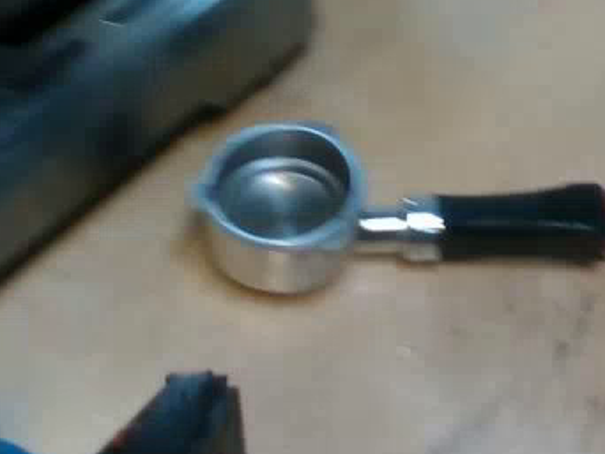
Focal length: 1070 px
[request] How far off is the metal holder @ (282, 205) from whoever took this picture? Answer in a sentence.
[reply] That's 414 mm.
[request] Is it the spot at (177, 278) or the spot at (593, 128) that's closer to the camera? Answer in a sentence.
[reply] The spot at (177, 278) is nearer.
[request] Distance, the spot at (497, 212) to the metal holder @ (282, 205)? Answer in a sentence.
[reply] It comes to 84 mm.
